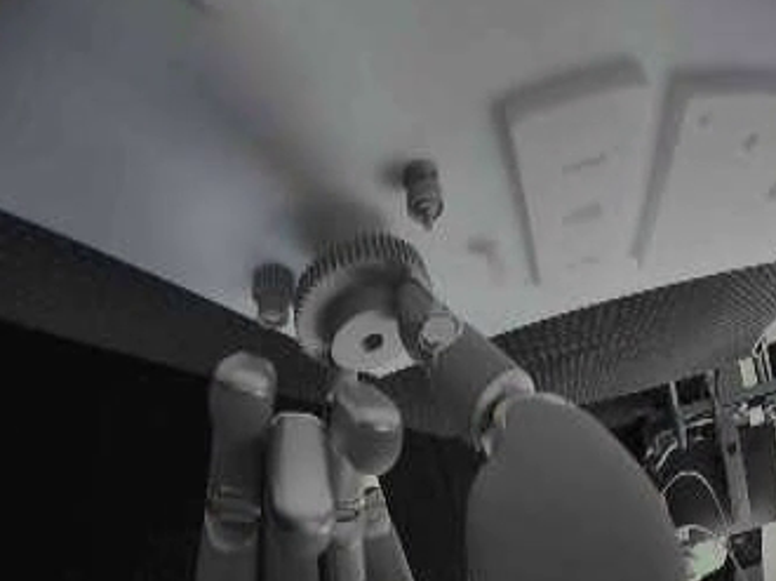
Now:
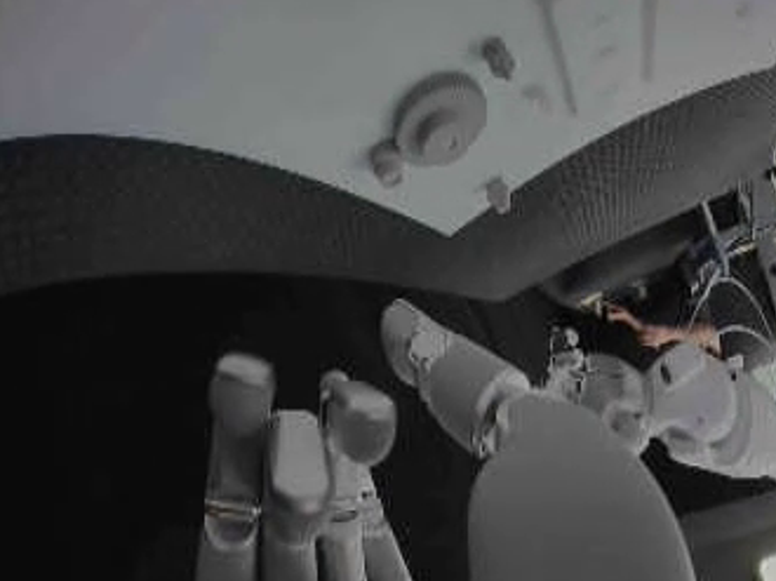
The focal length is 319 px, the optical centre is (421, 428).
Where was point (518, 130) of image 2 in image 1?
[460, 288]
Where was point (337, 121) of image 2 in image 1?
[207, 235]
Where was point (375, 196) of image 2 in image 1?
[274, 324]
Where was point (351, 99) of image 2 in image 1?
[220, 213]
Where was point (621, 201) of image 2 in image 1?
[584, 373]
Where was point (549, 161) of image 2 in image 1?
[500, 326]
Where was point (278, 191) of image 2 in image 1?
[154, 294]
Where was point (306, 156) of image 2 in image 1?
[177, 266]
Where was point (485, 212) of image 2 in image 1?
[421, 362]
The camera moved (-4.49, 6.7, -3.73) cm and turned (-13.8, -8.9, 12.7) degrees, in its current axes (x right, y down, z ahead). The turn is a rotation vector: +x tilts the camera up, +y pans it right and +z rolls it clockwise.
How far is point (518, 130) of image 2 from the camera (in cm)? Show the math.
In image 1: (460, 288)
Lens distortion: too large to triangulate
Depth ≈ 20.0 cm
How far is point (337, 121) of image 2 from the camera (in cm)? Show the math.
In image 1: (207, 235)
Lens distortion: too large to triangulate
Depth ≈ 14.6 cm
